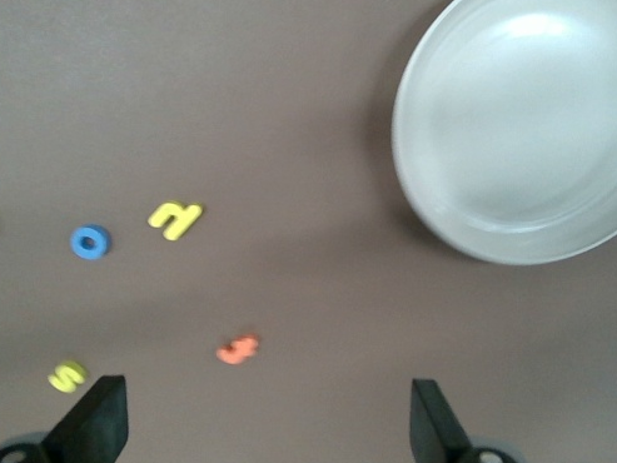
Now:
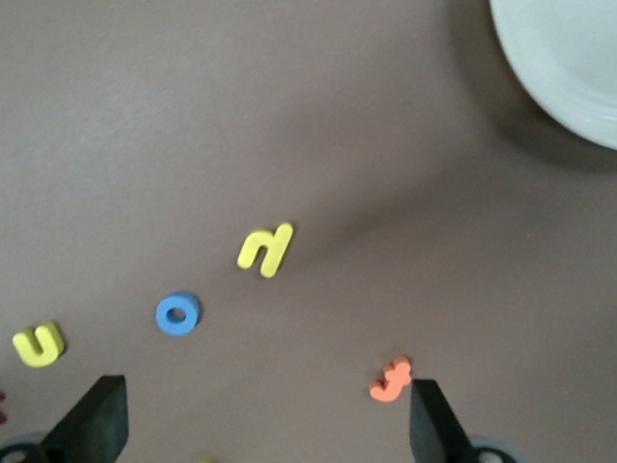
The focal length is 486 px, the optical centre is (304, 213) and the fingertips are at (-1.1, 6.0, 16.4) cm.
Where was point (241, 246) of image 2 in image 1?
[155, 209]
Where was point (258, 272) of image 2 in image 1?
[163, 233]
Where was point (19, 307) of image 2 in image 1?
out of view
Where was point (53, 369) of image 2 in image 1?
out of view
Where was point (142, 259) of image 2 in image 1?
[75, 191]
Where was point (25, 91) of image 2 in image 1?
[25, 28]
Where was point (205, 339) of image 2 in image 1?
[105, 269]
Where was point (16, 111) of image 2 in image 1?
[12, 40]
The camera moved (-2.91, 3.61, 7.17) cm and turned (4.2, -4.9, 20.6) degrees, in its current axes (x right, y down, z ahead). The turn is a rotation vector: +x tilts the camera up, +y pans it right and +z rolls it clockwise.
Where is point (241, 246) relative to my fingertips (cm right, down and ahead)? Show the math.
In image 1: (155, 209)
Lens distortion: small
Corrected for the turn = (155, 209) rotated by (-4.2, 4.9, -20.6) degrees = (212, 288)
Disparity in y = 288 - 246 = 42 px
Pixels from centre = 288 - 213 = 75 px
Depth = (focal length * move down - pixels from centre * move ahead) / disparity = (486 * 3.61 - 75 * 7.17) / 42 = (1754.46 - 537.75) / 42 = 1216.71 / 42 = 29.0 cm
Right of the camera = (x - centre x) * depth / focal length = (241 - 304) * 29.0 / 486 = -3.8 cm
Down from the camera = (y - centre y) * depth / focal length = (246 - 213) * 29.0 / 486 = 2.0 cm
From the fingertips = (right, down, depth) - fingertips = (-3.8, 2.0, 29.0) - (-1.1, 6.0, 16.4) = (-2.7, -4.0, 12.6) cm
Between the fingers? no
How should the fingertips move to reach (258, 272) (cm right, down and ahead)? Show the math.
In image 1: (163, 233)
Lens distortion: small
Corrected for the turn = (163, 233) rotated by (-4.2, 4.9, -20.6) degrees = (227, 308)
Disparity in y = 308 - 272 = 36 px
Pixels from centre = 308 - 213 = 95 px
Depth = (focal length * move down - pixels from centre * move ahead) / disparity = (486 * 3.61 - 95 * 7.17) / 36 = (1754.46 - 681.15) / 36 = 1073.31 / 36 = 29.8 cm
Right of the camera = (x - centre x) * depth / focal length = (258 - 304) * 29.8 / 486 = -2.8 cm
Down from the camera = (y - centre y) * depth / focal length = (272 - 213) * 29.8 / 486 = 3.6 cm
From the fingertips = (right, down, depth) - fingertips = (-2.8, 3.6, 29.8) - (-1.1, 6.0, 16.4) = (-1.7, -2.4, 13.4) cm
Between the fingers? no
